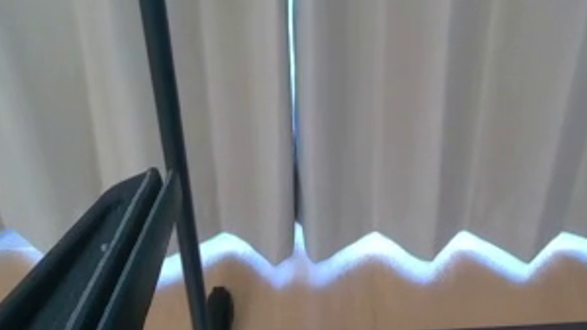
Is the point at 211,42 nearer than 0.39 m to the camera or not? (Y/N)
N
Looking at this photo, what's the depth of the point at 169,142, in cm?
approx. 64.5 cm
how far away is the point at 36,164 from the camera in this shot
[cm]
approx. 103.0 cm
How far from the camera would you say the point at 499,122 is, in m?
approx. 0.954 m
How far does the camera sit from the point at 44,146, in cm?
approx. 101.0 cm
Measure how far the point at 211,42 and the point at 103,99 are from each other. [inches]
approx. 6.9 in
